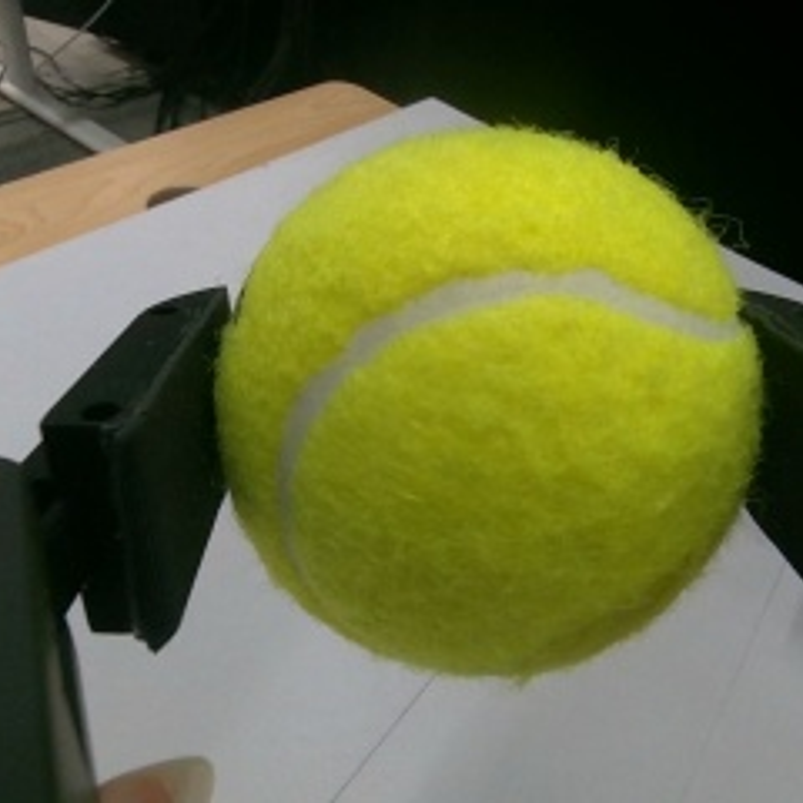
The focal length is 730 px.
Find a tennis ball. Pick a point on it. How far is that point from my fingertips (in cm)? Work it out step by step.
Where the fingertips would meet: at (460, 370), depth ~ 10.8 cm
Tennis ball: at (490, 366), depth ~ 7.4 cm
Forward = object depth - fingertip depth = 7.4 - 10.8 = -3.4 cm
Right of the fingertips ~ 0.2 cm
Down from the fingertips ~ 0.1 cm
Distance = sqrt(forward**2 + right**2 + down**2) = sqrt((-3.4)**2 + 0.2**2 + 0.1**2) = 3.4 cm
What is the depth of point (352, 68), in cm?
160.3
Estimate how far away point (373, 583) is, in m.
0.083
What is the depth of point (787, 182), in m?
0.888
